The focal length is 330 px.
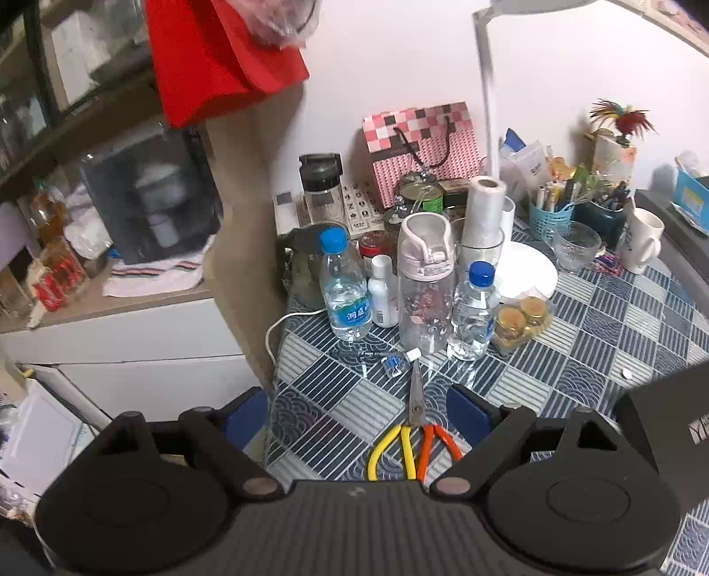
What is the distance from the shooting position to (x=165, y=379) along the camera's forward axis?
0.630 m

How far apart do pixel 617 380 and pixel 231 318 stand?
61.8cm

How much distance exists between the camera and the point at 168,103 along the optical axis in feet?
0.981

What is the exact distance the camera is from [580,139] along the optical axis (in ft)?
2.069

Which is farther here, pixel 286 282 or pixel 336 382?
pixel 286 282

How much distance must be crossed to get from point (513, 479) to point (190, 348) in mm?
603

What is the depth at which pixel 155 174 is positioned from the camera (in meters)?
0.444

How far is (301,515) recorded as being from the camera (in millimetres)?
52

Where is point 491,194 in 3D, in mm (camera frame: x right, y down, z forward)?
(167, -143, 367)

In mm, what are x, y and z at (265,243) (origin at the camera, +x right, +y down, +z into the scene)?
(-192, -142, 676)

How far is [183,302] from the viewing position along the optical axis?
1.572 feet

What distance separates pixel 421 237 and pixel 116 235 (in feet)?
1.828

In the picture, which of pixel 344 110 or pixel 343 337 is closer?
pixel 343 337

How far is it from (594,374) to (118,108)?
3.536 feet

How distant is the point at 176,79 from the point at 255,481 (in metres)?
0.430

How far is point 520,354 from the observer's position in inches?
17.25

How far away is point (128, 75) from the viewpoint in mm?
342

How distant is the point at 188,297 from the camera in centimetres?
47.2

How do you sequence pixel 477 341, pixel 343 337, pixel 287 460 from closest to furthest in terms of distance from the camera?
pixel 287 460 → pixel 477 341 → pixel 343 337

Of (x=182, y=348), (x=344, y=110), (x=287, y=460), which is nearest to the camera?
(x=287, y=460)

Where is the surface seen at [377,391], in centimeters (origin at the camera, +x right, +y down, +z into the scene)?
(2.8, 10.8, 43.1)

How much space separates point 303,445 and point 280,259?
32.3 centimetres

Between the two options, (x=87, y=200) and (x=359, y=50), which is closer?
(x=359, y=50)
